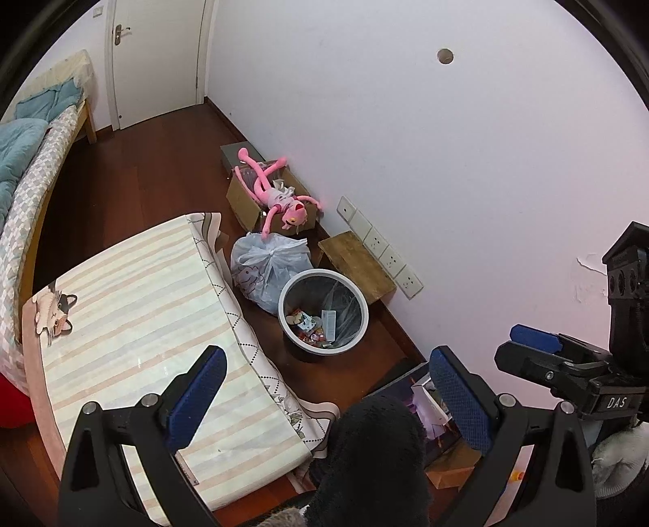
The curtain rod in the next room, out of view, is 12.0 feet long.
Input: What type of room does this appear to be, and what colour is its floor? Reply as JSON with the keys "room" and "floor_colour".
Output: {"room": "bedroom", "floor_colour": "dark reddish brown"}
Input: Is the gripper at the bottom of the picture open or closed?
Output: The gripper is open.
Input: The point at (464, 213) further away than the point at (283, 177)? Write 1 for yes and 0 for no.
Output: 0
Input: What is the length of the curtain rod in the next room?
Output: The curtain rod is 12.0 feet long.
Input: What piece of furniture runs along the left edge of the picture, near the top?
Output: It is a bed with a wooden frame.
Input: Work out how far the striped table near (134, 307) is from the camera's viewpoint.
Output: about 37.2 cm
